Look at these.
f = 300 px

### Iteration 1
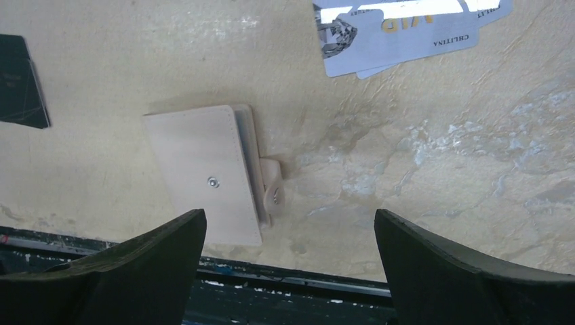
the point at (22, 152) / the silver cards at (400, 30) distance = 0.32m

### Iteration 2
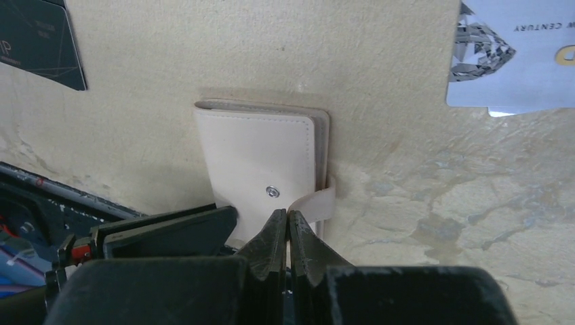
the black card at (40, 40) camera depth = 0.19m

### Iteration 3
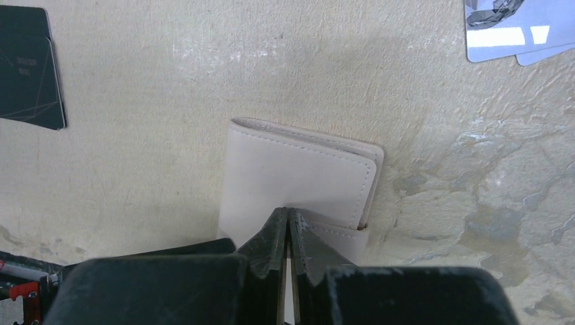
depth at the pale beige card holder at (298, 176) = 0.15m
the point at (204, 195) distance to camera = 0.18m
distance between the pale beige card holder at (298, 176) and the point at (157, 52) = 0.10m
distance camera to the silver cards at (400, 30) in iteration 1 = 0.17m
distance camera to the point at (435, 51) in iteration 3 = 0.13m
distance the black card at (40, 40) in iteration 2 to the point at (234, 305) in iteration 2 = 0.25m
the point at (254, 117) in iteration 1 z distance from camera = 0.21m
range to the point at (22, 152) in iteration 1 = 0.26m
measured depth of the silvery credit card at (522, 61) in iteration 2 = 0.12m
